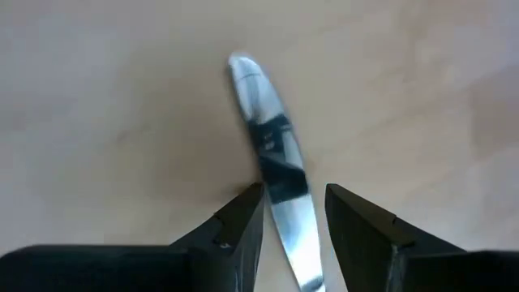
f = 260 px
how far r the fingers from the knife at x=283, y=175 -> 0.8 cm in a straight line.
